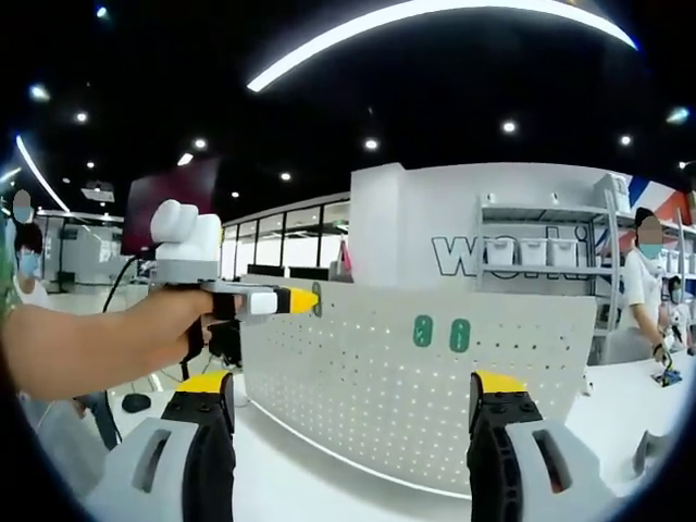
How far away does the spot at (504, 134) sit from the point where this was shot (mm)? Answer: Roughly 2057 mm.
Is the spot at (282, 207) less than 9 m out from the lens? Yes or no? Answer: Yes.
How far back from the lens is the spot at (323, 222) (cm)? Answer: Roughly 421.1 cm.
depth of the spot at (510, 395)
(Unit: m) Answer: Roughly 0.074 m.
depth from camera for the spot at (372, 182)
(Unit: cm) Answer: Roughly 283.3 cm.
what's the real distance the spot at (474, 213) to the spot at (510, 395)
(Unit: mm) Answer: Roughly 2747 mm.
